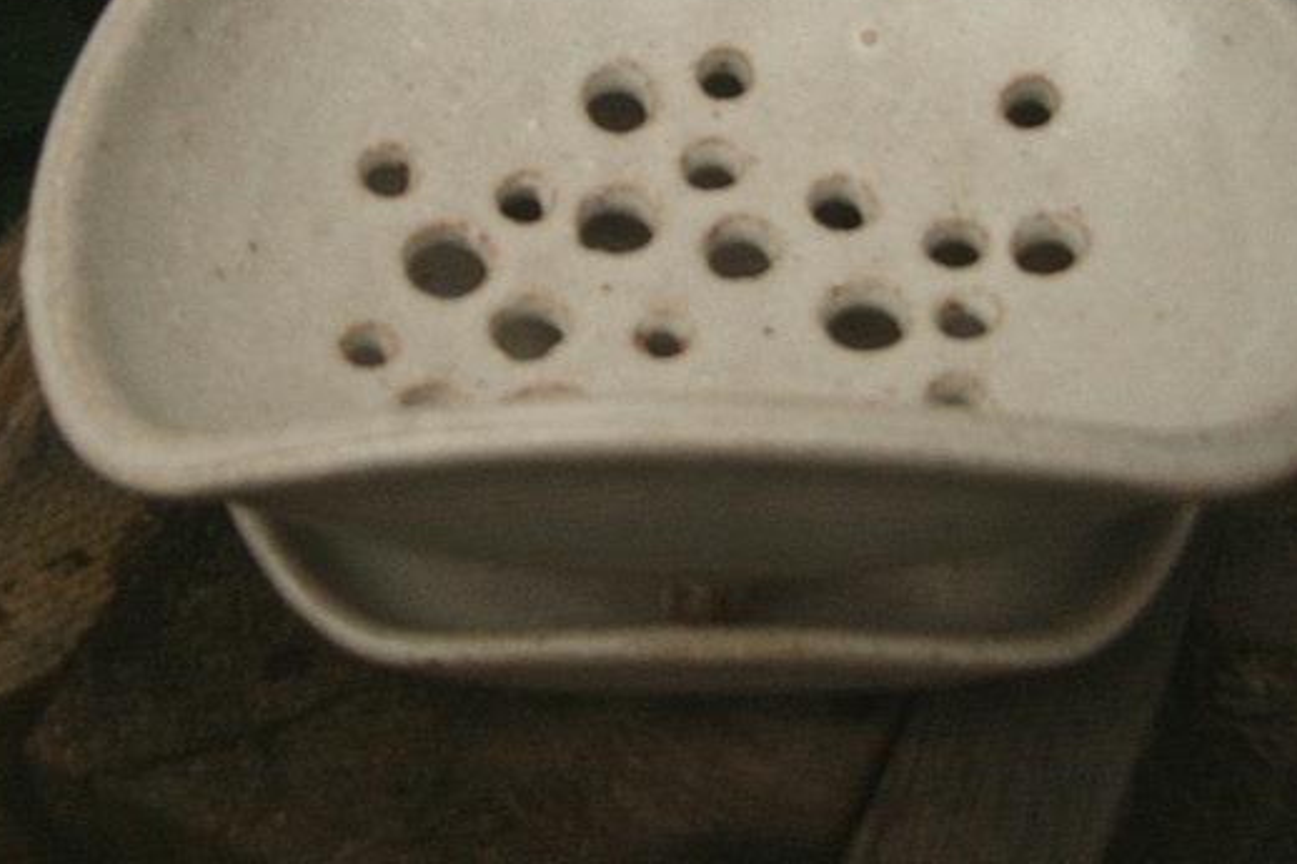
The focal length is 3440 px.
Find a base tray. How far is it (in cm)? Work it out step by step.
Position in the image: (722, 617)
Edges: (301, 609), (1158, 587)
Apparent size = √((1158 - 301)² + (609 - 587)²) = 857 px
Physical size ≈ 7.9 cm
Depth = focal length × physical size / apparent size = 3440 × 7.9 / 857 = 31.7 cm
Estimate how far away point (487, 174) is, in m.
0.34
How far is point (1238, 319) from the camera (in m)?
0.32
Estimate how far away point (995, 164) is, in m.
0.34
